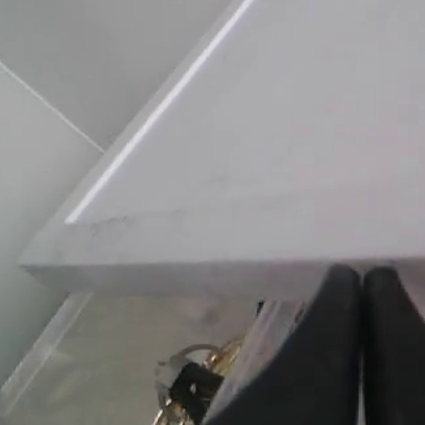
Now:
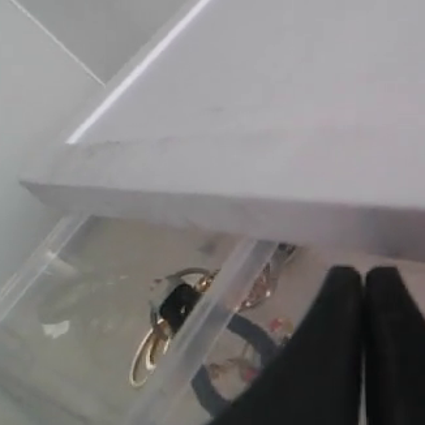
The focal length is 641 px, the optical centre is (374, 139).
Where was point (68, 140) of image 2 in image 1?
[67, 219]
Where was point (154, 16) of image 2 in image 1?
[139, 89]
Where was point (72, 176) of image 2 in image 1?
[78, 255]
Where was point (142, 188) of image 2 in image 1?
[151, 259]
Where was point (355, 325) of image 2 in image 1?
on the gripper
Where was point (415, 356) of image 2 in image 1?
on the gripper
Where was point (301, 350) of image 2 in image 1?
on the gripper
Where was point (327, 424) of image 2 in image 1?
on the gripper
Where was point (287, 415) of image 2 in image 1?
on the gripper
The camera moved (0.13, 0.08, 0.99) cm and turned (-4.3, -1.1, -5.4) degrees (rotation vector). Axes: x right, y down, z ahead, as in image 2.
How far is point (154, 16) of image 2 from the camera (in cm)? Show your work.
Match in image 1: (139, 89)
Lens distortion: small
Without the rotation = (139, 89) rotated by (4.3, 1.1, 5.4) degrees = (159, 19)
Shift in x = 159 − 154 = 5 px, too small to triangulate
Depth ≈ 65.6 cm
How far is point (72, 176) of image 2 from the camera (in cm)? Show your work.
Match in image 1: (78, 255)
Lens distortion: small
Without the rotation = (78, 255) rotated by (4.3, 1.1, 5.4) degrees = (88, 178)
Shift in x = 88 − 72 = 16 px
Pixels from centre = 88 − 374 = -286 px
Depth = (focal length × move right − pixels from centre × move ahead) / shift = (641 × 0.13 − (-286) × 0.99) / 16 = (83.33 − (-283.14)) / 16 = 366.47 / 16 = 22.9 cm
